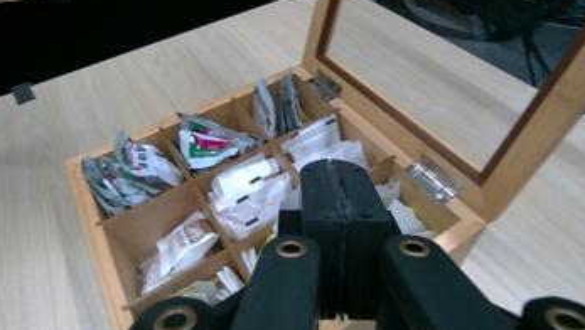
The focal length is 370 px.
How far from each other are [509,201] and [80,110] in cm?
47.4

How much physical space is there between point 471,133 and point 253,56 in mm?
349

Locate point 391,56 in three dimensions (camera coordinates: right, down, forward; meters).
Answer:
(0.078, -0.086, 0.287)

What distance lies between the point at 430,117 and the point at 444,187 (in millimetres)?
53

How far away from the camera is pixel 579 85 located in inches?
7.24

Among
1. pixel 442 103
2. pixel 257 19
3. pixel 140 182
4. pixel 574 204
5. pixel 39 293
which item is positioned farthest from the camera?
pixel 257 19

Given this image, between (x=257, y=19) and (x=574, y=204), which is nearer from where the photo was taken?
(x=574, y=204)

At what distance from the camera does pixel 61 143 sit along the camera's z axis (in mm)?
422

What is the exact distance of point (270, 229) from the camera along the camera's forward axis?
9.83 inches

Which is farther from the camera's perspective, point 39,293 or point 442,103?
point 39,293

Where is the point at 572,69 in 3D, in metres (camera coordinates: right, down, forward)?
(0.144, -0.049, 0.185)

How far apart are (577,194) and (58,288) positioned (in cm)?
47.1

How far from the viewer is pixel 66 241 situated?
33.6cm

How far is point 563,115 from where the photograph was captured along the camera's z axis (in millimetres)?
192

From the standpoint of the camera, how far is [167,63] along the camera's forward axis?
518 mm

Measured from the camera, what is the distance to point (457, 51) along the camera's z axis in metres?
0.24

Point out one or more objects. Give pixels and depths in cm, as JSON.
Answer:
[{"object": "box", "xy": [113, 283], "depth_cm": 22.6}]

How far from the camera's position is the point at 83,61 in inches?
38.56
